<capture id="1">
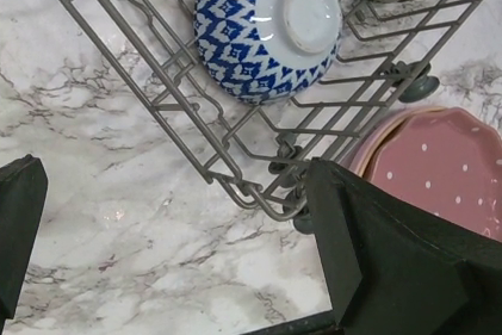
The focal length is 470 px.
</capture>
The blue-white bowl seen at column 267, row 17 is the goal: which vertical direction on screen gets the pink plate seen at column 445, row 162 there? Up
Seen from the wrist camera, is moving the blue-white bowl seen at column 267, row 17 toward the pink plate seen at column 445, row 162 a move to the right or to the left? Right
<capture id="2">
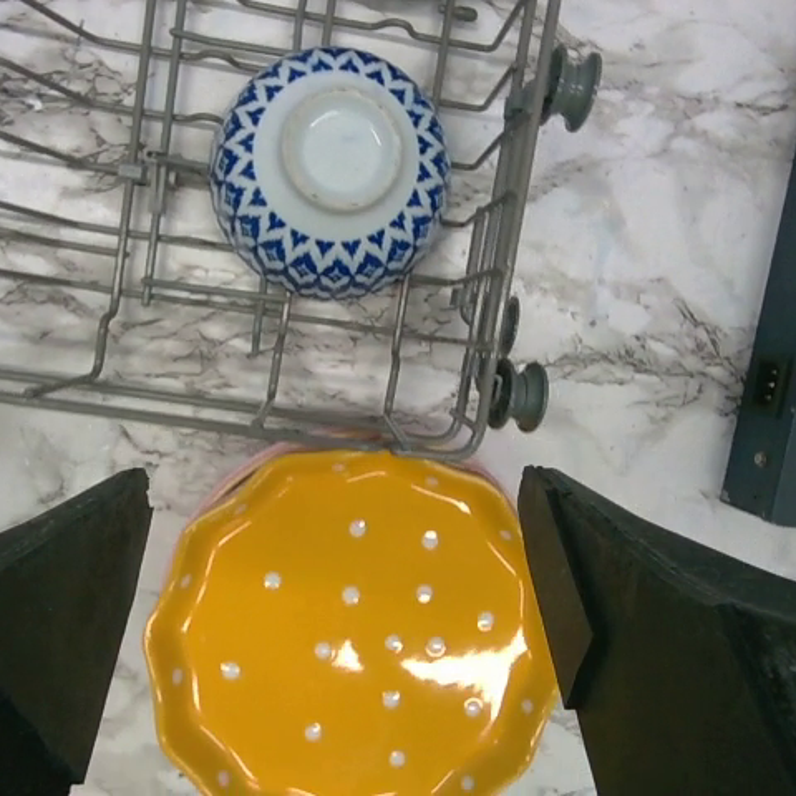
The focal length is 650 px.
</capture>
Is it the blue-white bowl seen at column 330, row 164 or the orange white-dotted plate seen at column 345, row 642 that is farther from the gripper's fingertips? The orange white-dotted plate
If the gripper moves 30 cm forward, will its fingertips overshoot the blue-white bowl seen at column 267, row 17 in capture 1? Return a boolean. True
